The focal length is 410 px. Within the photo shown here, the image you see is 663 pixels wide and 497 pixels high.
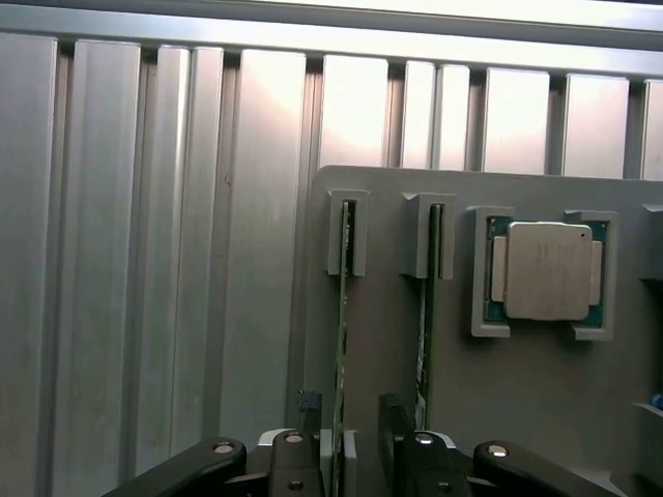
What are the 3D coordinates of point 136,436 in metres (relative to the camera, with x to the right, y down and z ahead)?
(-0.095, 0.089, 0.197)

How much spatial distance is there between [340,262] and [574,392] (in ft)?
0.43

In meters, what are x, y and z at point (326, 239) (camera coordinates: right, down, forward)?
(-0.002, -0.006, 0.180)

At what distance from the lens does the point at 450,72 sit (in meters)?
0.20

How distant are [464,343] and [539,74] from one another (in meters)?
0.14

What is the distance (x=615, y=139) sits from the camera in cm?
20.0

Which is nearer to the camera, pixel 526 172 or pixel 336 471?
pixel 336 471

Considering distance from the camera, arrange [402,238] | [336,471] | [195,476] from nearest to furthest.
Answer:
[195,476], [336,471], [402,238]

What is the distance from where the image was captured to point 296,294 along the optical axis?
197 mm

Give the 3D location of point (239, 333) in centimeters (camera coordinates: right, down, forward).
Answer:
(-4.4, 3.9, 19.7)

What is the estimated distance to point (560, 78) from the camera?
0.20 meters

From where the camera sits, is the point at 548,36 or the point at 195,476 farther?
the point at 548,36

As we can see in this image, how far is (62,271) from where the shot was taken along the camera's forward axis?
0.20 m

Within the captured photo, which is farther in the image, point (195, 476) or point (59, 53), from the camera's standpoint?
point (59, 53)

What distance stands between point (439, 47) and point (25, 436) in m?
0.28

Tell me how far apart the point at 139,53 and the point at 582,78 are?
0.22m

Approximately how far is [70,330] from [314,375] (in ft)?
0.39

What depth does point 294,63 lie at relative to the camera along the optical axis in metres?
0.20

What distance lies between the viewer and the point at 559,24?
7.84 inches

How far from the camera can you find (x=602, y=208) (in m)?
0.19

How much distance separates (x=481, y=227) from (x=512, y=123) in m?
0.06

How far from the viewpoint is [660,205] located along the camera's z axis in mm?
193

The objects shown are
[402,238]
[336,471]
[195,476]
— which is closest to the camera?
[195,476]
